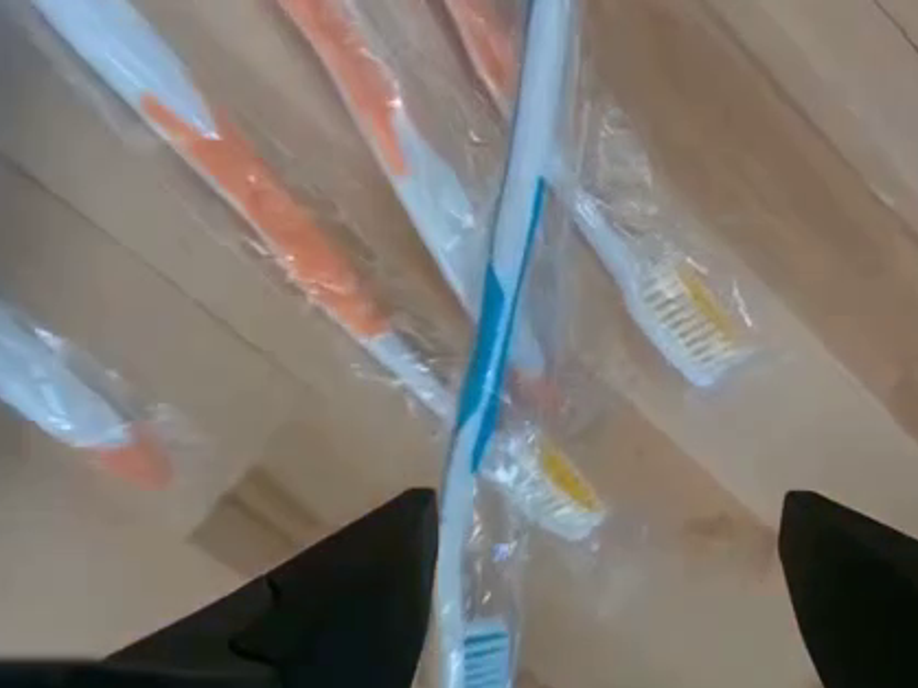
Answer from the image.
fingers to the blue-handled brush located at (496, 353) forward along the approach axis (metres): 0.041
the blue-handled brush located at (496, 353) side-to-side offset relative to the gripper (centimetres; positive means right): -2.0
